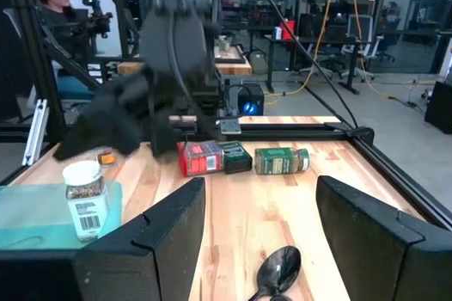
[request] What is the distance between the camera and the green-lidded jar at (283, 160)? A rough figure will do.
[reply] 0.57 m
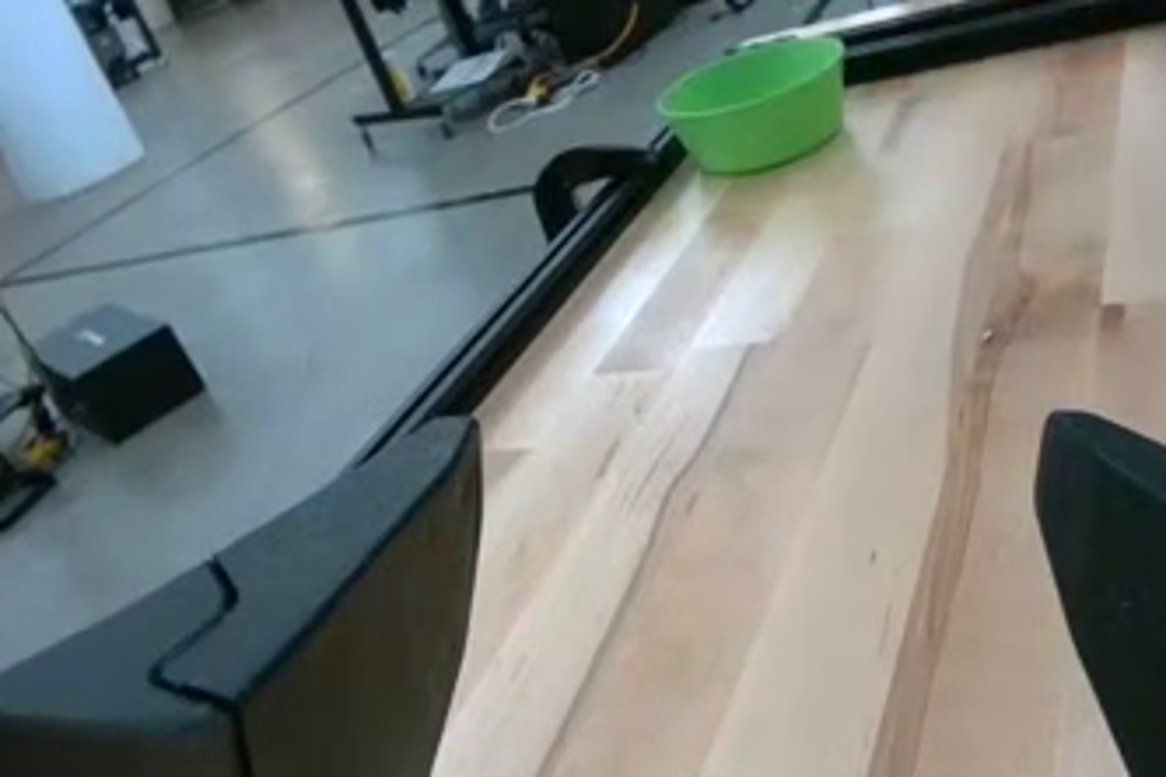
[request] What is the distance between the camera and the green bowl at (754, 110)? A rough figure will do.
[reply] 0.68 m
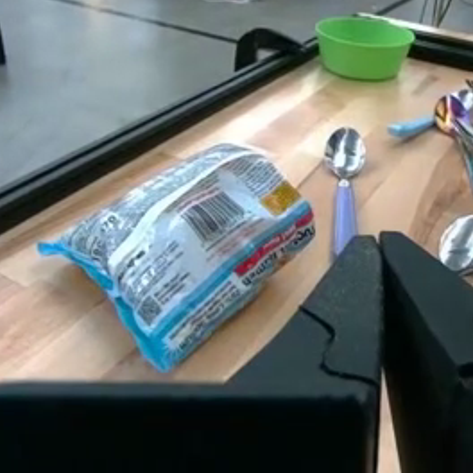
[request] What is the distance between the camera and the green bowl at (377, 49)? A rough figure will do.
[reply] 0.67 m
